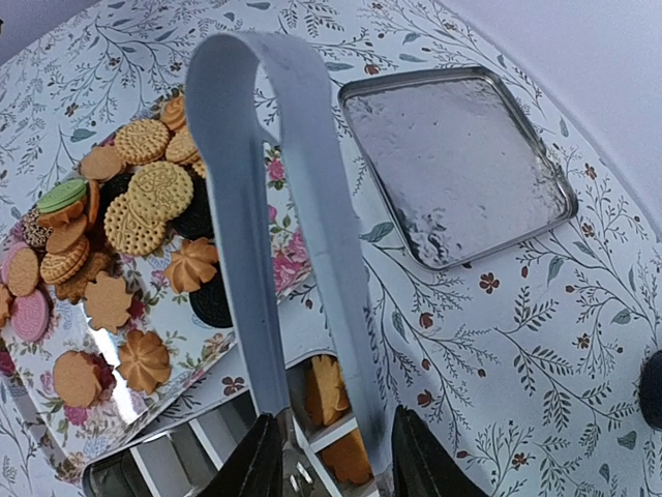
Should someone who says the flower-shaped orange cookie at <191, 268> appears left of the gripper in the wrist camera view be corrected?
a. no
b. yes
a.
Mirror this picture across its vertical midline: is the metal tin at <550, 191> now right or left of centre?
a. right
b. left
b.
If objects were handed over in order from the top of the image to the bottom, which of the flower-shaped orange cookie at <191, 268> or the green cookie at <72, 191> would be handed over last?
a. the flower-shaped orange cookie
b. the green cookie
a.
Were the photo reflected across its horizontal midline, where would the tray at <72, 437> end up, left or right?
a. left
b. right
a.
